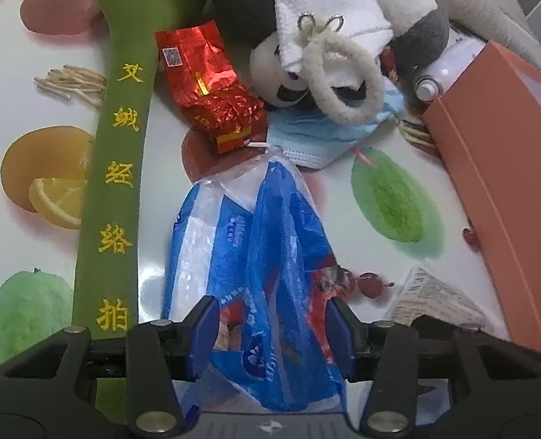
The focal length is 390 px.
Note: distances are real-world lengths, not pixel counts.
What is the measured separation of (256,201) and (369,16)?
0.205 meters

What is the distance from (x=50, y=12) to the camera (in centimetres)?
26.4

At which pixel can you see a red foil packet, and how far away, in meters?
(212, 85), 0.264 meters

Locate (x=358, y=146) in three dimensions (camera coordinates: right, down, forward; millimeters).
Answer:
(73, -61, 318)

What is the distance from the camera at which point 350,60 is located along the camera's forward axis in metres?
0.247

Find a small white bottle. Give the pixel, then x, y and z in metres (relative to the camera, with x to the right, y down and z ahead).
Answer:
[442, 75], at (0.185, -0.155, 0.373)

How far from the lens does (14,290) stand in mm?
161

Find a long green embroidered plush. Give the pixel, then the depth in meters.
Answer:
(123,148), 0.195 meters

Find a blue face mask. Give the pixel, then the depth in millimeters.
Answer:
(322, 133), 285 millimeters

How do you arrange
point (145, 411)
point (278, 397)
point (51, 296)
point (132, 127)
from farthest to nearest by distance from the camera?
1. point (132, 127)
2. point (51, 296)
3. point (278, 397)
4. point (145, 411)

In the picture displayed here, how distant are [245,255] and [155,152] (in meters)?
0.110

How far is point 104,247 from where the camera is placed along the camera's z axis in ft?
0.552

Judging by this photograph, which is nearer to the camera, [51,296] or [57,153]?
[51,296]

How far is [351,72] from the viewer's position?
9.82 inches

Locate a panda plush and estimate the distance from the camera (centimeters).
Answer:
(277,74), 26.0 centimeters

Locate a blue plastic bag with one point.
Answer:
[269,253]

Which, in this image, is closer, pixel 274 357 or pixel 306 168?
pixel 274 357

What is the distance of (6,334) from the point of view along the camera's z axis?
15.0cm

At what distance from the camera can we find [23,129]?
0.206m

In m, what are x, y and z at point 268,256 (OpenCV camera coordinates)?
(-0.001, 0.015, 0.164)

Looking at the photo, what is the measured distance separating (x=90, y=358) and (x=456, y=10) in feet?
2.520

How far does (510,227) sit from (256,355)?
0.258 meters

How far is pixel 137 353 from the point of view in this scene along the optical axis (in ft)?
0.278
